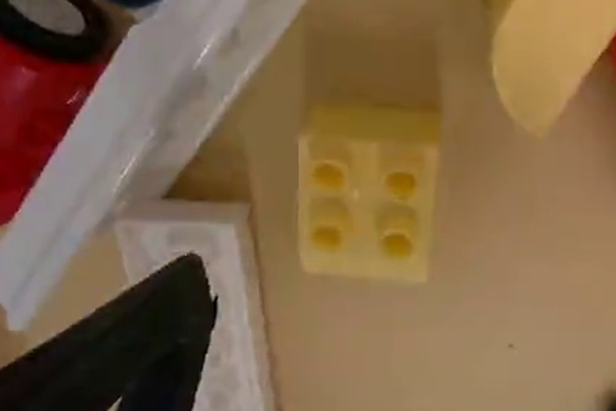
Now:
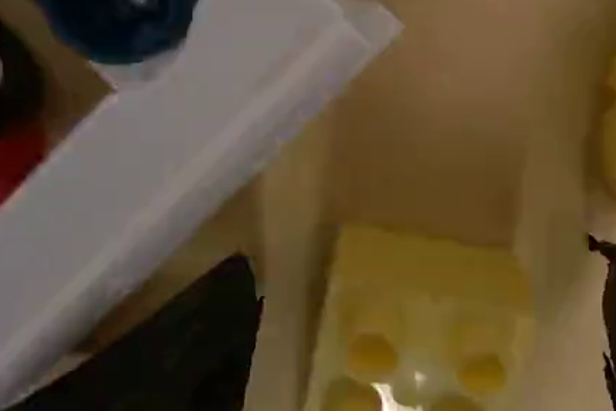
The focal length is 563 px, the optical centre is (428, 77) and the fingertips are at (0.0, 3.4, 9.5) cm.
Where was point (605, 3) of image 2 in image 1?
out of view
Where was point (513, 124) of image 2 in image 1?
[428, 17]
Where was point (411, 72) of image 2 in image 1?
out of view
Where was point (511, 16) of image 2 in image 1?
out of view
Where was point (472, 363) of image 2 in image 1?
[395, 180]
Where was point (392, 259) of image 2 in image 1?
[344, 121]
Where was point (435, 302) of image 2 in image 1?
[368, 144]
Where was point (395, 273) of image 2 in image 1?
[344, 129]
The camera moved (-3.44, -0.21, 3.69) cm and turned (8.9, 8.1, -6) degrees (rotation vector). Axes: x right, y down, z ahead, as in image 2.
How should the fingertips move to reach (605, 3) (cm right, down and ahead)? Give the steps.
Same point in image 1: out of view, so can't triangulate
Estimated depth ≈ 9.6 cm
Right of the camera = (x - centre x) * depth / focal length = (605 - 428) * 9.6 / 563 = 3.0 cm
Down from the camera = (y - centre y) * depth / focal length = (3 - 77) * 9.6 / 563 = -1.3 cm
From the fingertips = (right, down, depth) - fingertips = (3.0, -1.3, 9.6) - (0.0, 3.4, 9.5) = (3.0, -4.7, 0.1) cm
If I closed now, would that point be between the fingertips? no
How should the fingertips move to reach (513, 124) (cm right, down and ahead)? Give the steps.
Same point in image 1: (428, 17)
Lens distortion: small
With the camera's turn undone = (428, 17) rotated by (-8.9, -8.1, 6) degrees = (350, 101)
Shift in x = 350 - 513 = -163 px
Pixels from centre = 350 - 428 = -78 px
Depth = (focal length * move right - pixels from centre * move ahead) / shift = (563 * (-3.44) - (-78) * 3.69) / (-163) = (-1936.72 - (-287.82)) / (-163) = -1648.9 / (-163) = 10.1 cm
Right of the camera = (x - centre x) * depth / focal length = (513 - 428) * 10.1 / 563 = 1.5 cm
Down from the camera = (y - centre y) * depth / focal length = (124 - 77) * 10.1 / 563 = 0.8 cm
From the fingertips = (right, down, depth) - fingertips = (1.5, 0.8, 10.1) - (0.0, 3.4, 9.5) = (1.5, -2.6, 0.6) cm
If I closed now, would that point be between the fingertips? no
